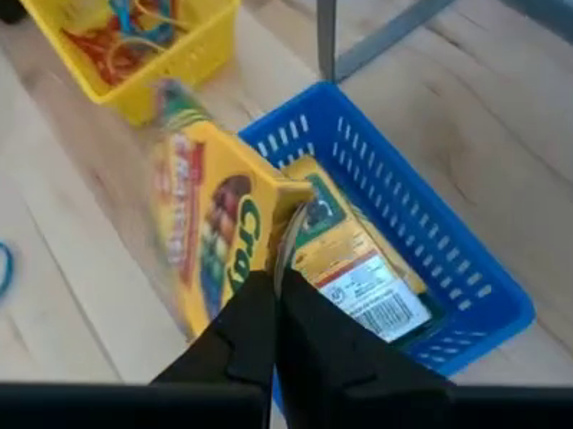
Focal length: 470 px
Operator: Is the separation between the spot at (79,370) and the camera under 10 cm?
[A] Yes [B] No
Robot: [B] No
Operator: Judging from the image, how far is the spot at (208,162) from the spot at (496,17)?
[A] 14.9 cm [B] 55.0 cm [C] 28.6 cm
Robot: [C] 28.6 cm
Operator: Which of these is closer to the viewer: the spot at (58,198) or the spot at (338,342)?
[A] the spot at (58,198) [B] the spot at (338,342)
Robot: [B] the spot at (338,342)
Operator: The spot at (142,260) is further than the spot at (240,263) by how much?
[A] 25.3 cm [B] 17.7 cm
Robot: [B] 17.7 cm
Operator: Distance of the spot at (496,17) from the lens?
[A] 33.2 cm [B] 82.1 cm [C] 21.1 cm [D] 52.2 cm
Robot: [A] 33.2 cm
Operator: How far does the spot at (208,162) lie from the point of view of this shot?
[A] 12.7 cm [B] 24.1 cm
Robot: [A] 12.7 cm
